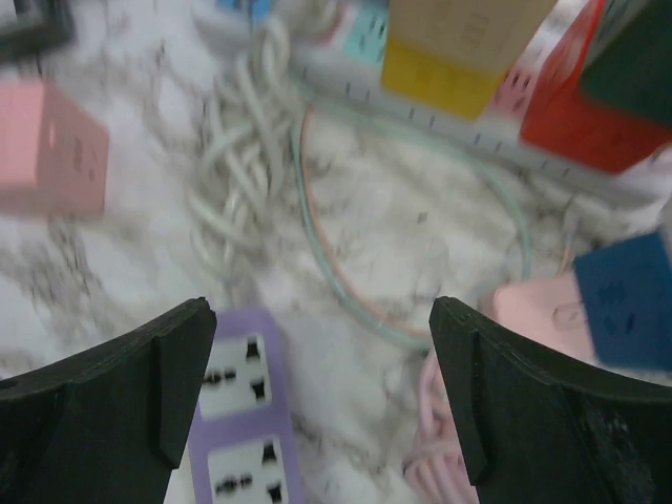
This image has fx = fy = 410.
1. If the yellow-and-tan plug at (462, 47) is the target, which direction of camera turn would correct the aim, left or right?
Right.
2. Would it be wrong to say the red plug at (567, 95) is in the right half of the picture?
No.
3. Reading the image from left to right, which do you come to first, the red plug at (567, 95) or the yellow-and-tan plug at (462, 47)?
The yellow-and-tan plug.
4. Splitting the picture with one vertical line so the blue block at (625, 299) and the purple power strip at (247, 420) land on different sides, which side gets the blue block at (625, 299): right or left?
Right.
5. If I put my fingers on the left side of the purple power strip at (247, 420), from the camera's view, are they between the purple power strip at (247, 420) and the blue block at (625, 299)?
No.
